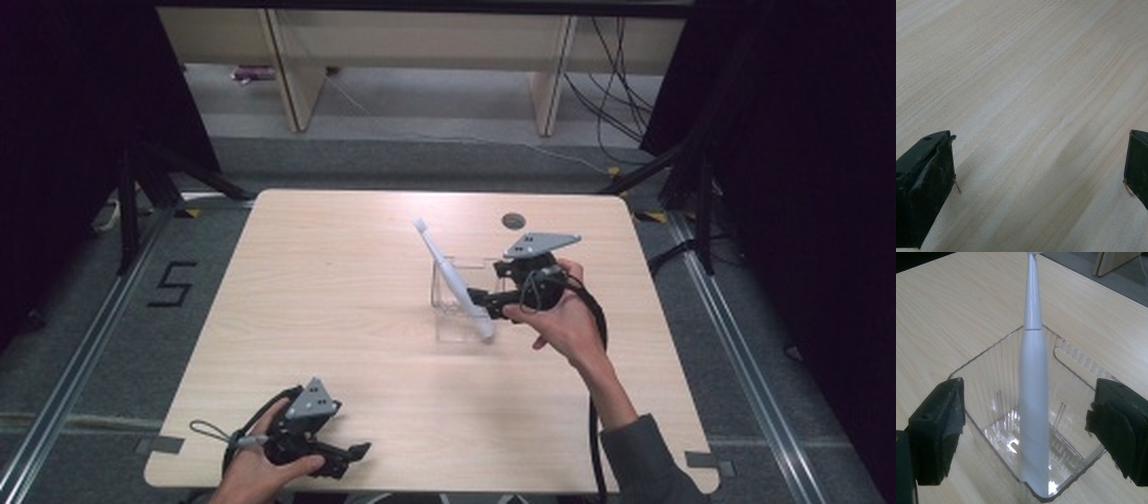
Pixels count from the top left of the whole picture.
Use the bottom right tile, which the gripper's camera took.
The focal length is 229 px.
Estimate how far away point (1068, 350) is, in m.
0.180
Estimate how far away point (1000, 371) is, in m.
0.211
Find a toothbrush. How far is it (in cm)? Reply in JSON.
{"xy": [1032, 388], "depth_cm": 17.4}
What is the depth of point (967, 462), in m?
0.237
